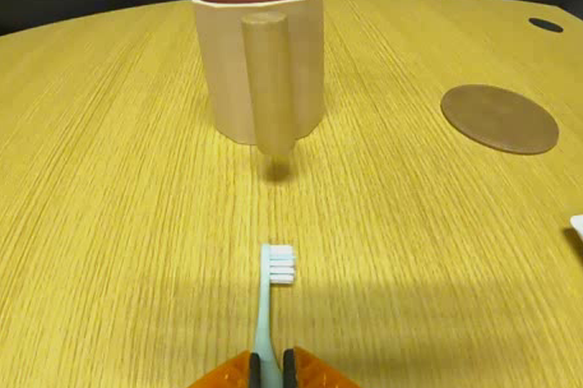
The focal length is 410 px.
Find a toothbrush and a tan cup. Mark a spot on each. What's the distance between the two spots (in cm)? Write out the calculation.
Toothbrush: at (274, 253), depth: about 18.4 cm
Tan cup: at (281, 1), depth: about 18.7 cm
Difference in the image plane: about 14.2 cm
Depth difference = 18.7 - 18.4 = 0.3 cm
Straight-line distance = sqrt(difference in the image plane^2 + depth difference^2) = sqrt(14.2^2 + 0.3^2) = 14.2 cm
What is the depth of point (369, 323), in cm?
15.8
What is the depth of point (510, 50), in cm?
34.8
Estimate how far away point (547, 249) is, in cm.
17.5
